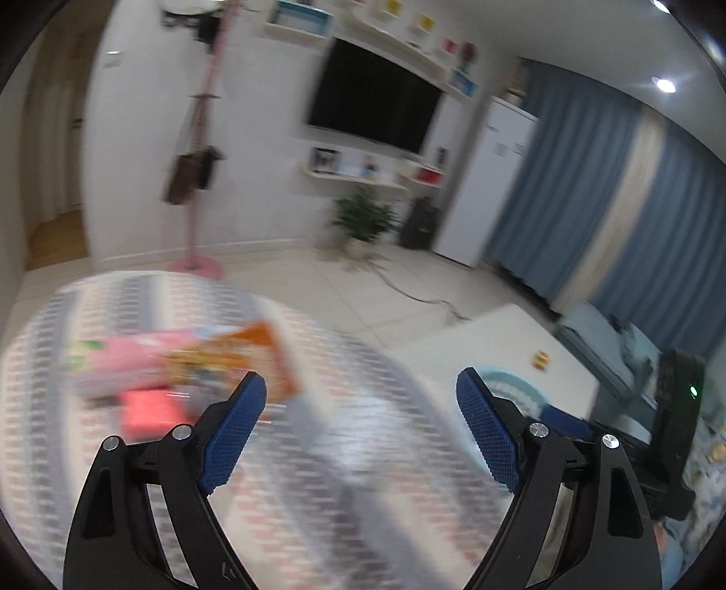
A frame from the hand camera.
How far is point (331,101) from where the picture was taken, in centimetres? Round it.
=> Somewhere near 139 centimetres.
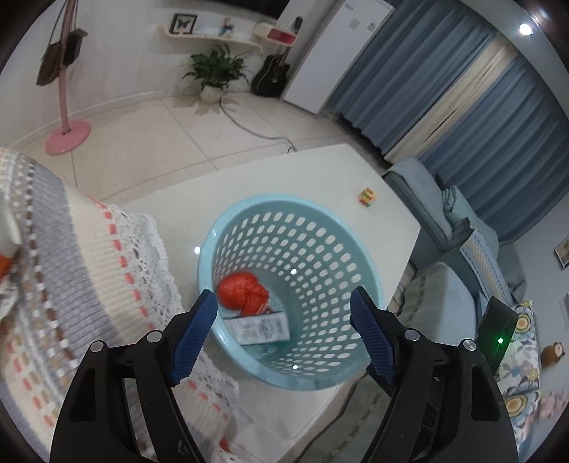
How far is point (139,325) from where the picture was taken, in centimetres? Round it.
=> Somewhere near 10 centimetres.
